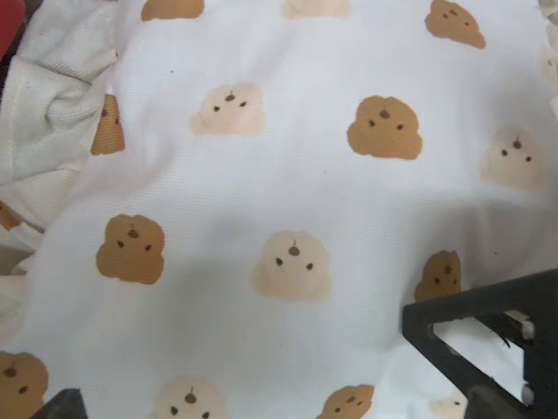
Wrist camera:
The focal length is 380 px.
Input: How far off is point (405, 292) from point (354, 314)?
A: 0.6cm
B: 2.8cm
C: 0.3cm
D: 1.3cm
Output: B
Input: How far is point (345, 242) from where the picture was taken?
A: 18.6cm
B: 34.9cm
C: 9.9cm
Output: A
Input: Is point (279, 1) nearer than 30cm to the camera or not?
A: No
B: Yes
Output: B
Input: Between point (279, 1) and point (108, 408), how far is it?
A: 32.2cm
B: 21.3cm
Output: B
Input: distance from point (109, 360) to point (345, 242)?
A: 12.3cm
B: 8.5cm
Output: A
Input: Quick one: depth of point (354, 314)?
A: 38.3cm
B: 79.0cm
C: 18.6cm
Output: C
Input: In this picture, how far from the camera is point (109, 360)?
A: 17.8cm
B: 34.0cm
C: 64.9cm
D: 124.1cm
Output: A
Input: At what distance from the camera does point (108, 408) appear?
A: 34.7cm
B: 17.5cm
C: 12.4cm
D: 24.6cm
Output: B
